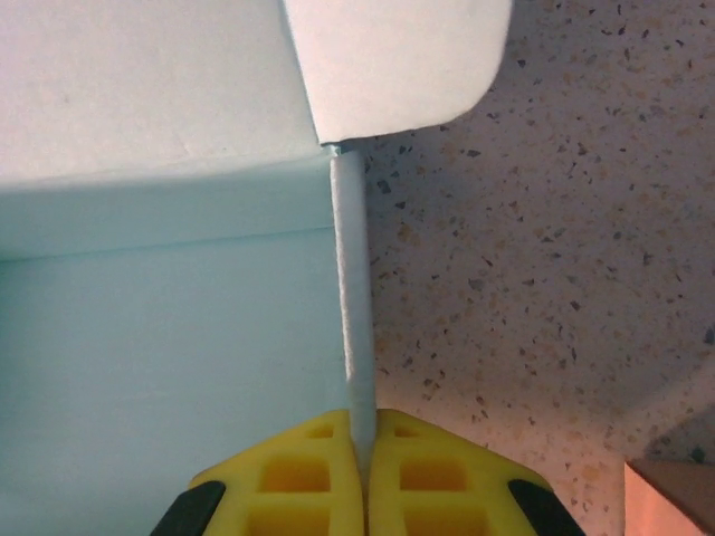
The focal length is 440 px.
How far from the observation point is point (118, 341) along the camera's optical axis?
13.3 cm

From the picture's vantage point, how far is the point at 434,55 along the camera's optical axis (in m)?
0.06

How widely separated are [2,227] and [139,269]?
3.7 centimetres

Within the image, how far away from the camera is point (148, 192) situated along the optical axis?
0.339ft

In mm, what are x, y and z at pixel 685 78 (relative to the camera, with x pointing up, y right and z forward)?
(55, 93, 123)

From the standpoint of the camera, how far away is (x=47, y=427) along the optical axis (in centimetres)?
13.1

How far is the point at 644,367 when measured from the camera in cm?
11.8

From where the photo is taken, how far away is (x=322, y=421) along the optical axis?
0.08m

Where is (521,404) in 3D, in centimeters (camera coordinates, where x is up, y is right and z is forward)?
(-3.7, 4.5, 12.2)

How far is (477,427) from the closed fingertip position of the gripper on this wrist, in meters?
0.04

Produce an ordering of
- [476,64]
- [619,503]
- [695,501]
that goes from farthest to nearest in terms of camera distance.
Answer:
[619,503] > [695,501] > [476,64]

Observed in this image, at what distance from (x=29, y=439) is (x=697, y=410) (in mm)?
191

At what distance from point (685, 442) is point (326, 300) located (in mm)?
103

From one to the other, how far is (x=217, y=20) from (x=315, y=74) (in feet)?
0.06

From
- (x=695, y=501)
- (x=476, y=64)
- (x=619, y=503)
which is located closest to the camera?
(x=476, y=64)

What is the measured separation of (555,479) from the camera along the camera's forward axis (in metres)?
0.12

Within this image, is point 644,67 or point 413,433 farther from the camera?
point 644,67

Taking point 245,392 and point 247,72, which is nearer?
point 247,72

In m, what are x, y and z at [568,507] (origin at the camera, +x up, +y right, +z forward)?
(-0.064, 0.057, 0.117)

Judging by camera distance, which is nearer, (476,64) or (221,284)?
(476,64)

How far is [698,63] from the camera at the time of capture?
0.12m

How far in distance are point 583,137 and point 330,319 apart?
91 mm

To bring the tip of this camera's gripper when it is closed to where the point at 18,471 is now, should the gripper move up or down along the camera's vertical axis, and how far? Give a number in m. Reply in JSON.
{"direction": "down", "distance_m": 0.026}

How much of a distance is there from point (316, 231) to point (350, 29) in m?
0.07

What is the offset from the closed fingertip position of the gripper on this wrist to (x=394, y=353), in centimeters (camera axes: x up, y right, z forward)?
(1.1, 0.9, 3.5)

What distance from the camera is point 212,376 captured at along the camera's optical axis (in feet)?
0.42

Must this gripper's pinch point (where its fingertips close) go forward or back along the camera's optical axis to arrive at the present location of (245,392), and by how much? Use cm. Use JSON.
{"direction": "forward", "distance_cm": 3.4}
